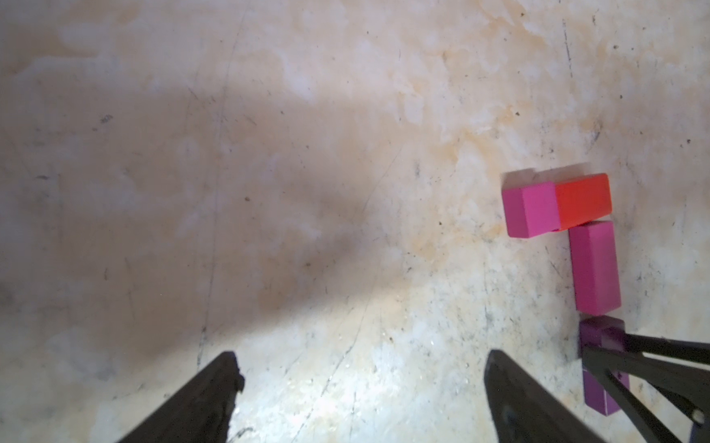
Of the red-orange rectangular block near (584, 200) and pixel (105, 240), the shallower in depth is pixel (105, 240).
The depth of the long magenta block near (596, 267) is 0.191 m.
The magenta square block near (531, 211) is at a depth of 0.167 m.
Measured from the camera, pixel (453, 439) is 0.165 m away.
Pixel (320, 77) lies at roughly 0.135 m from the camera.
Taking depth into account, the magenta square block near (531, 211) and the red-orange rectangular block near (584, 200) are 0.053 m apart.
